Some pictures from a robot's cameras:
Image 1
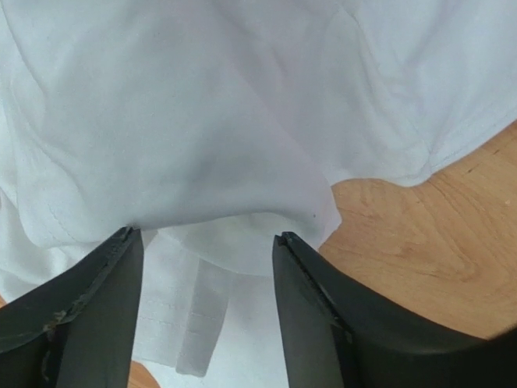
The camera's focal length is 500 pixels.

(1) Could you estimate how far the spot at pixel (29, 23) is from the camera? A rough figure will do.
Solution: ~13 cm
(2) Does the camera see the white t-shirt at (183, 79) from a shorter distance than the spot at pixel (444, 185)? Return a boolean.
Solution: True
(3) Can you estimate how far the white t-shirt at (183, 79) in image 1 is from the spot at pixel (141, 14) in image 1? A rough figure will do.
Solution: ~2 cm
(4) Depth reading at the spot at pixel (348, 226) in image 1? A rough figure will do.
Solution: ~22 cm
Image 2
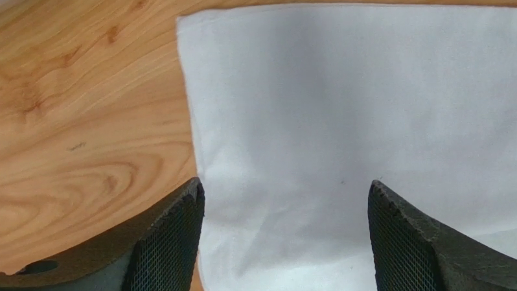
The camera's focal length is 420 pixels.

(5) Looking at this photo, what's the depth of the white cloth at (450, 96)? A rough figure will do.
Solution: ~16 cm
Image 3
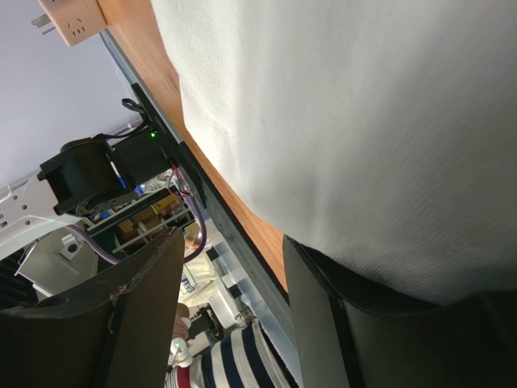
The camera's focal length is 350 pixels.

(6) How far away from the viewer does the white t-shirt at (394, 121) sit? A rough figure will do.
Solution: ~7 cm
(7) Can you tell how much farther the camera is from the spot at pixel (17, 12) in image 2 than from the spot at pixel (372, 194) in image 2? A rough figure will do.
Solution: ~8 cm
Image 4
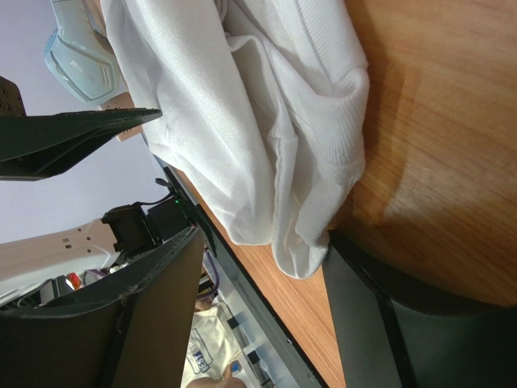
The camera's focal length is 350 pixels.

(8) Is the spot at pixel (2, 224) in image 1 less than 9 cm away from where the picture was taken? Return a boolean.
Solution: False
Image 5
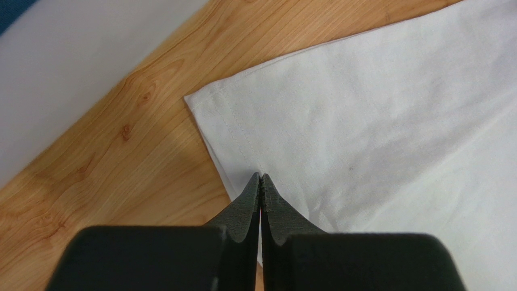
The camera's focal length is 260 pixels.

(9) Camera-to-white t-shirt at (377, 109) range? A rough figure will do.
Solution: ~16 cm
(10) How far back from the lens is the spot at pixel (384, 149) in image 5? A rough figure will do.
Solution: ~16 cm
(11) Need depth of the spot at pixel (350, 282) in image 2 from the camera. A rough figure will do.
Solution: ~20 cm
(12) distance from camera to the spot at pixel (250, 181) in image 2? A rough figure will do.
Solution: ~20 cm
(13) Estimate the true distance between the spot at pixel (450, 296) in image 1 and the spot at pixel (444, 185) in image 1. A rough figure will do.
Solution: ~5 cm
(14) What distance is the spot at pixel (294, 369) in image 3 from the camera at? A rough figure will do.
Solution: ~59 cm
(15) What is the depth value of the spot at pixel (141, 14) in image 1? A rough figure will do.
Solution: ~13 cm
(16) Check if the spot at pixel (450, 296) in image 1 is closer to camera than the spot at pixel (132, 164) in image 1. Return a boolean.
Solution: False
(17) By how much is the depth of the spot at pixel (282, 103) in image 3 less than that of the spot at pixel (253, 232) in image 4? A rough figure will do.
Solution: 6 cm
